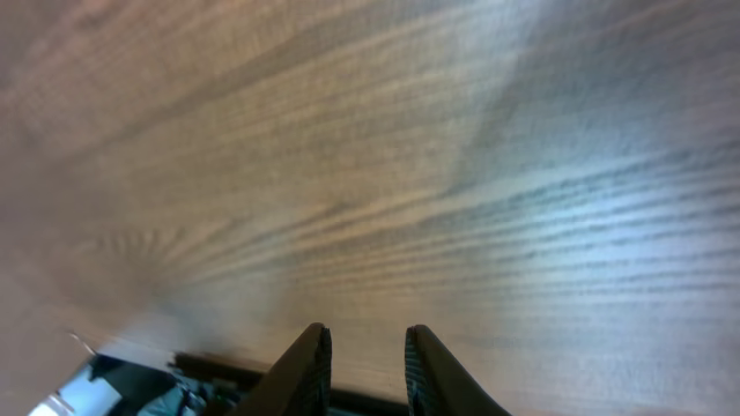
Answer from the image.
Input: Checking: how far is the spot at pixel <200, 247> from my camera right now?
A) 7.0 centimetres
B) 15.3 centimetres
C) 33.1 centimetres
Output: C)
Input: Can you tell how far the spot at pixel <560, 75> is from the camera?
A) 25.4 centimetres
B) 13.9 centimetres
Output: B)
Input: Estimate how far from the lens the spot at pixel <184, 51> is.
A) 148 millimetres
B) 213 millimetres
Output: B)
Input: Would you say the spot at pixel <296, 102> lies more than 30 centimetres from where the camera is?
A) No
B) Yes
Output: A)
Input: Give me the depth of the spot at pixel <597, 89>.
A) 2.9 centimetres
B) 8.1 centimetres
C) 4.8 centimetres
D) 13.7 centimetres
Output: D)
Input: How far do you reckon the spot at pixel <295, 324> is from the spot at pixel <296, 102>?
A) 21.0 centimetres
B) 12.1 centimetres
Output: A)
